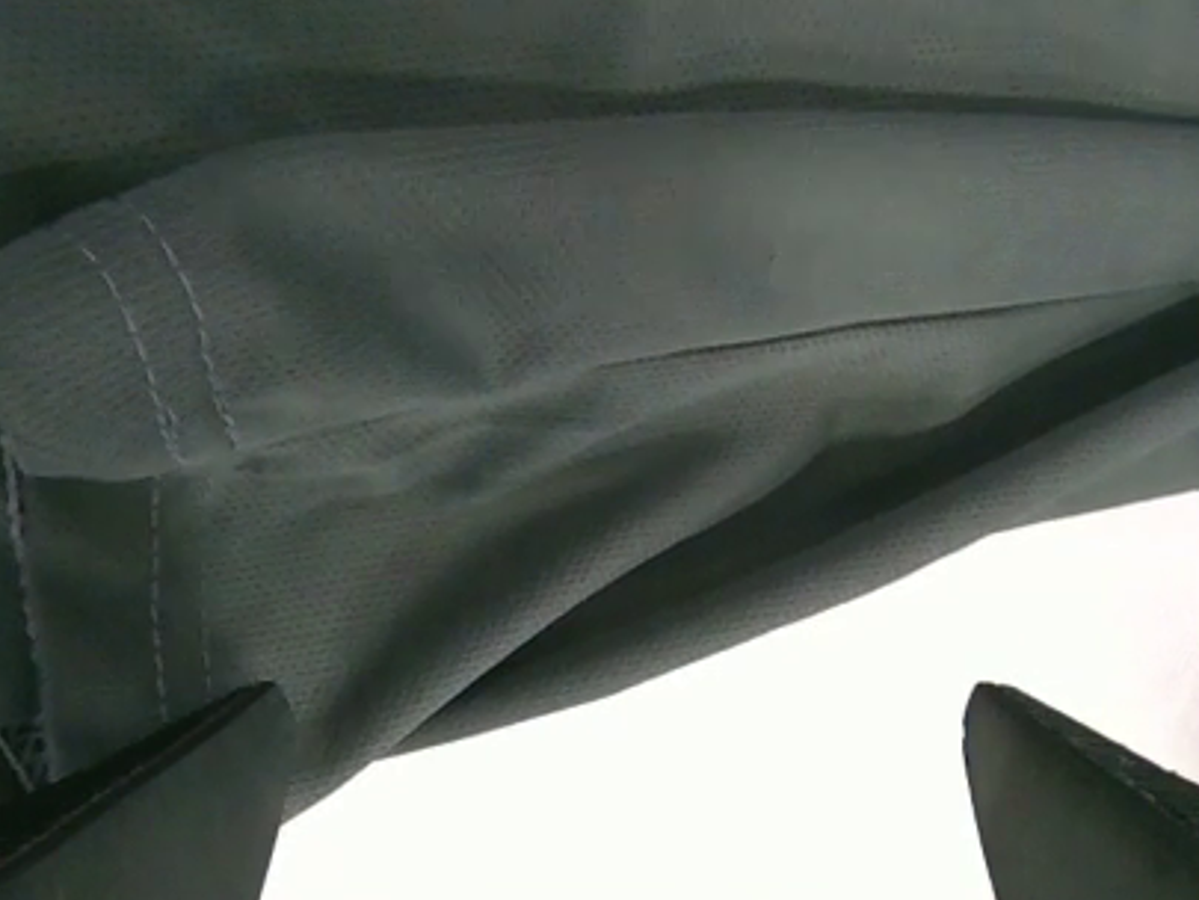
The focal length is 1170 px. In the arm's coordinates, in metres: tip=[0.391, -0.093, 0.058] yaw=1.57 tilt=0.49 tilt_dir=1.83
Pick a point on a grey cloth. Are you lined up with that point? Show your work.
Grey cloth: pixel (439, 288)
Spot straight below the gripper: (526, 562)
Gap right in the picture ≈ -0.010 m
Gap up in the picture ≈ 0.052 m
Picture right, in the arm's axes = (cos(yaw), sin(yaw)) = (cos(1.57), sin(1.57)) = (0.001, 1.000)
Picture up, in the arm's axes = (-sin(yaw), cos(yaw)) = (-1.000, 0.001)
Move = gap right · picture right + gap up · picture up = -0.010 · (0.001, 1.000) + 0.052 · (-1.000, 0.001) = (-0.052, -0.010) m
New position = tip + move = (0.391, -0.093) + (-0.052, -0.010) = (0.339, -0.103) m
Distance to move = √((-0.052)² + (-0.010)²) = 0.053 m
Lined up (within 0.02 m)? 0.053 ≥ 0.02, so no
